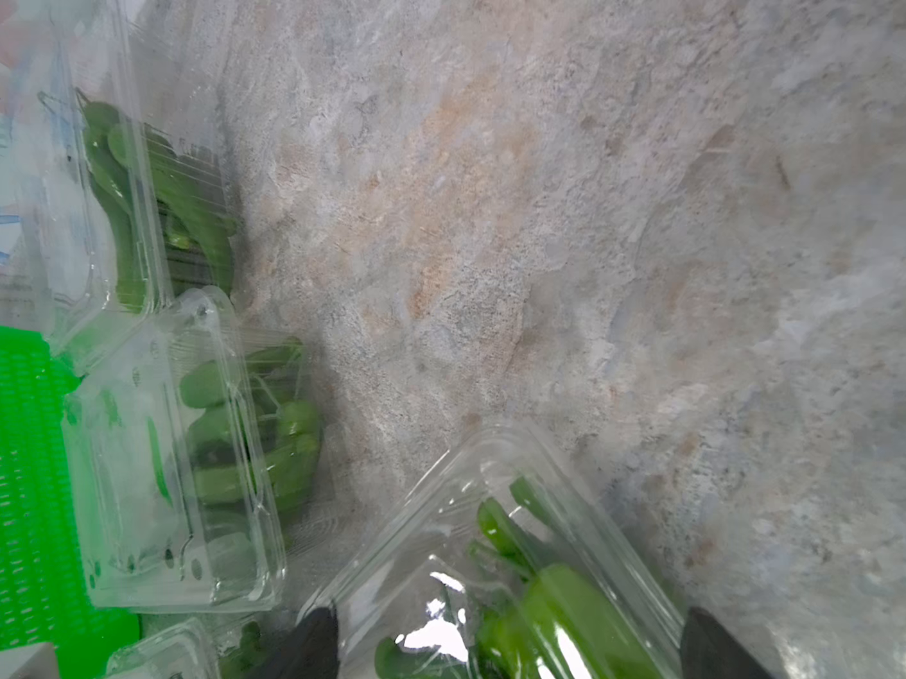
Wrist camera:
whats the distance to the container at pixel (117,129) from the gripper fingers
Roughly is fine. Roughly 30 cm.
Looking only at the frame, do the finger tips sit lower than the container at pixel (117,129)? Yes.
